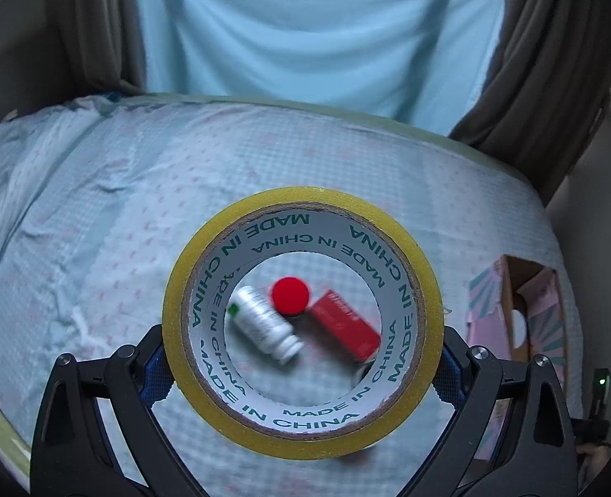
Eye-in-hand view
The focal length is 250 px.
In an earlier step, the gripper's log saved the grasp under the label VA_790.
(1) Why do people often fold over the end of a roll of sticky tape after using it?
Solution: They fold it over so the end is easy to find and lift next time.
(2) How much is the distance from the tape roll at (303, 322) to pixel (149, 320) (centimetres)? Round it.
Solution: 23
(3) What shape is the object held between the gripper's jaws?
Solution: A round, hollow ring
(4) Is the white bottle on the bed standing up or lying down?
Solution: The white bottle is lying on its side.
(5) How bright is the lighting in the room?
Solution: Fairly dim, with a bluish tint
(6) camera to pixel (361, 236) distance pls
Use centimetres. Round it.
Solution: 9
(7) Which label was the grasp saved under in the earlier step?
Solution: The grasp was saved under the label VA_790.
